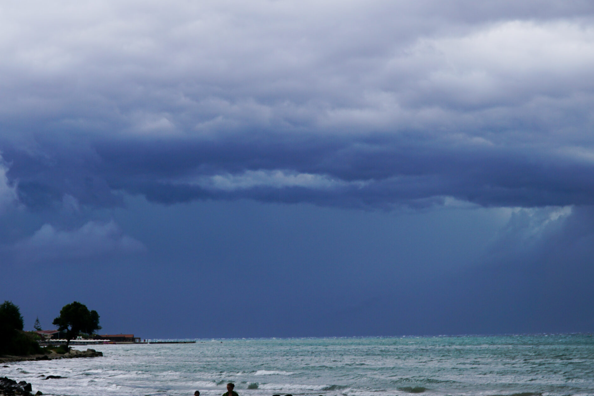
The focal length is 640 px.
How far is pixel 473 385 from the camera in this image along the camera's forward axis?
4360 cm

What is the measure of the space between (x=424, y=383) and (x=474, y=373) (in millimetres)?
9858

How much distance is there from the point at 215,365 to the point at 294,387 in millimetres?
32076

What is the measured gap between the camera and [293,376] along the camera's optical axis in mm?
56748

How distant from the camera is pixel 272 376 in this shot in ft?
189

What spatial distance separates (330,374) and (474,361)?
2172cm

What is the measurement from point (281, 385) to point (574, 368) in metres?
26.6

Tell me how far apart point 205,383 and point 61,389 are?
1108 centimetres

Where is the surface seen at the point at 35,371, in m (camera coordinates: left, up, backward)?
(26.93, -17.91, -64.98)

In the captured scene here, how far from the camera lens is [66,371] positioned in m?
65.5

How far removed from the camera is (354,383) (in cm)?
4695

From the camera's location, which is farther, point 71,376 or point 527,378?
point 71,376

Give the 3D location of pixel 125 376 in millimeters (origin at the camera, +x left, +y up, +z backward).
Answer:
(16079, -16736, -59330)

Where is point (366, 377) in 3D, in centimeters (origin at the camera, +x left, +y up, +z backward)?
(-556, -1451, -5116)

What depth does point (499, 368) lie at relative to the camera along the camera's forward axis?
58.1m

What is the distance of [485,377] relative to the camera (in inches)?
1943

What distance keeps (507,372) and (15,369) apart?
49895 mm

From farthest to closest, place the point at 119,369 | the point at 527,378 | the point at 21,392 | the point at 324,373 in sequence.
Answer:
the point at 119,369 > the point at 324,373 > the point at 527,378 > the point at 21,392

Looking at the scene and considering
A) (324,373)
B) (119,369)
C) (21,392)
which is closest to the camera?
(21,392)

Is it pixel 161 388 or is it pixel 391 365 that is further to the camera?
pixel 391 365

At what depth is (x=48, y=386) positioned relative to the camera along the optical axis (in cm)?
4759

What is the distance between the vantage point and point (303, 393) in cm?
4184

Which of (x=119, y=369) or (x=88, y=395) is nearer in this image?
(x=88, y=395)
